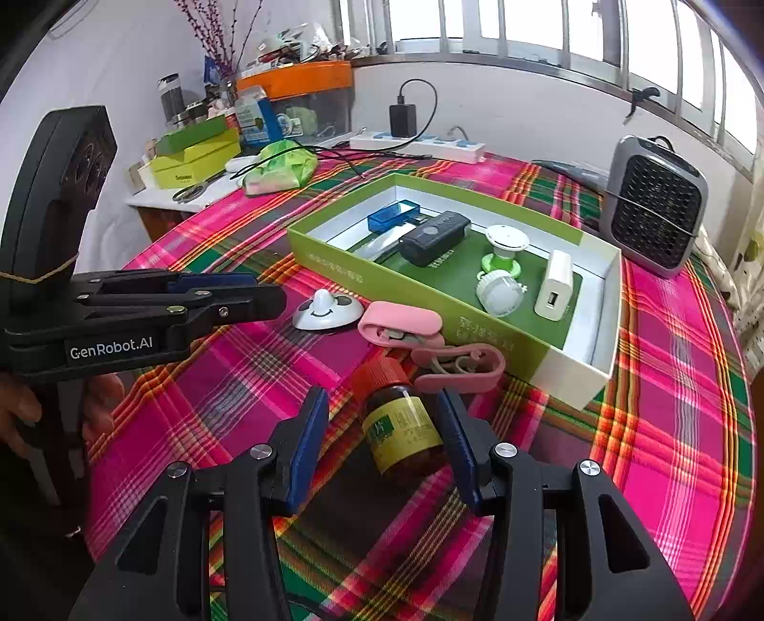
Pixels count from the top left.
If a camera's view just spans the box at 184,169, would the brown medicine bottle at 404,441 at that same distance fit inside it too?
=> yes
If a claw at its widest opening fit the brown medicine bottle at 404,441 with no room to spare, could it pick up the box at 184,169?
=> no
